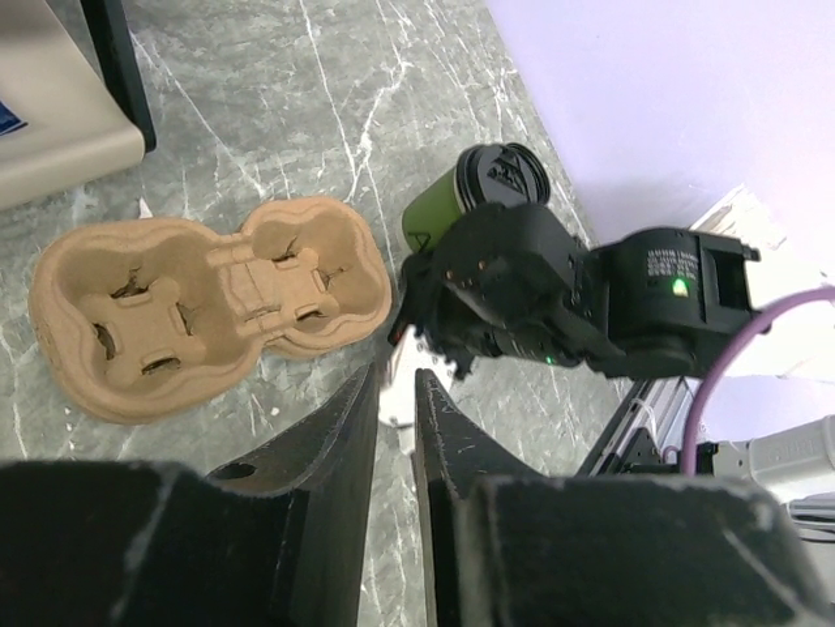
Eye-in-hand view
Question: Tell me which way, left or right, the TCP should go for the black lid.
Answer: Hmm, right.

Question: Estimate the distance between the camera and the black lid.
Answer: Maybe 0.445 meters.

